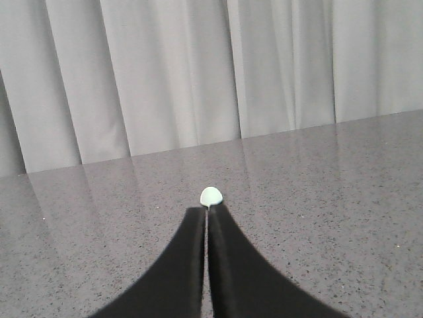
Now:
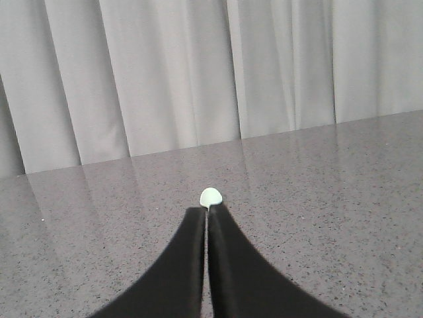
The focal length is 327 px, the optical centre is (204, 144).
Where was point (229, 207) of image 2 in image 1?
[229, 206]
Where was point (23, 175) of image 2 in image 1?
[24, 174]
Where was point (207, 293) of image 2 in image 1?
[208, 291]
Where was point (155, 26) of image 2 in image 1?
[156, 25]
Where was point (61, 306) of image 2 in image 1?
[63, 304]
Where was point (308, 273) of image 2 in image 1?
[308, 272]
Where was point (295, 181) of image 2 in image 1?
[295, 180]
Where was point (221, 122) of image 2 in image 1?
[221, 121]
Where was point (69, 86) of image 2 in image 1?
[70, 86]
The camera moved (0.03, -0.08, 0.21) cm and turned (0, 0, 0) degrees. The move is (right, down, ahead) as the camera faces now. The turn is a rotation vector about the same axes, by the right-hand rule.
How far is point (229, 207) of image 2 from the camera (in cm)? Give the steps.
Same point in image 1: (229, 206)
Lens distortion: small
Corrected for the turn = (229, 206) rotated by (0, 0, 0) degrees = (229, 206)
Disparity in y = 206 - 207 = -1 px, too small to triangulate
Depth ≈ 45.2 cm
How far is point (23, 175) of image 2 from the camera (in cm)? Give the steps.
Same point in image 1: (24, 174)
Lens distortion: small
Corrected for the turn = (24, 174) rotated by (0, 0, 0) degrees = (24, 174)
Disparity in x = 24 - 23 = 1 px, too small to triangulate
Depth ≈ 78.7 cm
